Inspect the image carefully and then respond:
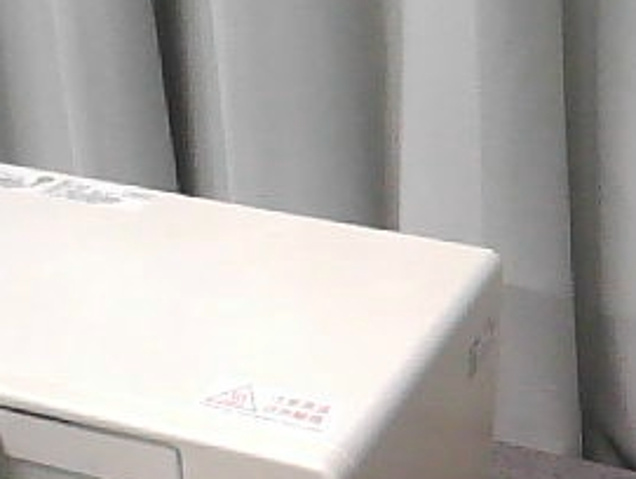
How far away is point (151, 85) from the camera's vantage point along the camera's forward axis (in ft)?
2.635

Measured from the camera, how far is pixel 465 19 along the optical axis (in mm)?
667

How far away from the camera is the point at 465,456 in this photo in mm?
551

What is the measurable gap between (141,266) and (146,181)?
10.89 inches

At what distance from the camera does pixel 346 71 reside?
0.751m

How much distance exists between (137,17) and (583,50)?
0.291 meters

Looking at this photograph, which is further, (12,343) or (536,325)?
(536,325)

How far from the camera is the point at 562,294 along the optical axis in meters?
0.724

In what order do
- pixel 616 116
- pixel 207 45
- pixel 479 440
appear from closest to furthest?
pixel 479 440, pixel 616 116, pixel 207 45

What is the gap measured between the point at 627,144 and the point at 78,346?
381mm

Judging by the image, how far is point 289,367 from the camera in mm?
460

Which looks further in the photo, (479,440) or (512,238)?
(512,238)

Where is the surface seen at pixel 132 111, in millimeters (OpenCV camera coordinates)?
(-122, -84, 799)

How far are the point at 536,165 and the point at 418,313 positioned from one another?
22.4 centimetres

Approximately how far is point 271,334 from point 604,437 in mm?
388

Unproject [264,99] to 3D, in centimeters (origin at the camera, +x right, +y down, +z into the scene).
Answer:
(-3.3, -8.8, 75.0)

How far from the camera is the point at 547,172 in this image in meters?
0.699

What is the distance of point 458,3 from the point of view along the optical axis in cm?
66.7

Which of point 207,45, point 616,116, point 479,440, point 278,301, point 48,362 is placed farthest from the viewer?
point 207,45

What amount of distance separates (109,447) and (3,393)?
0.047 m

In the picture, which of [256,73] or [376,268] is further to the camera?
[256,73]

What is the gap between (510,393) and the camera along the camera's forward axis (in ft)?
2.477

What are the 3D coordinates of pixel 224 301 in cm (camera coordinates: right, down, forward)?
(-4.1, 2.8, 51.5)
